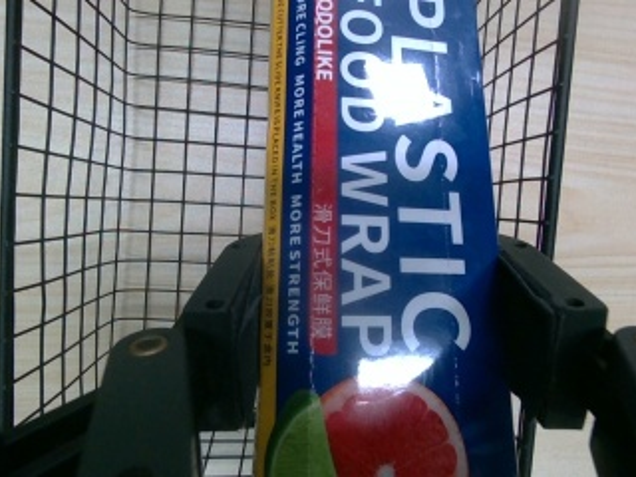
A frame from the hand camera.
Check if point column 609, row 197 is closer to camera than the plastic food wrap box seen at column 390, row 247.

no

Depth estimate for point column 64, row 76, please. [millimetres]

182 mm from the camera.

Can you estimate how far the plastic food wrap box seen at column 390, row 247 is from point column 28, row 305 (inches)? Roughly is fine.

~7 in

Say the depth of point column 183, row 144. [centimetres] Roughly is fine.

About 19 cm from the camera.

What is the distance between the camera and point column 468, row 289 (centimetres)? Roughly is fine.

8 cm or so.

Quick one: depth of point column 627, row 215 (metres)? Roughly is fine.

I'd estimate 0.21 m.

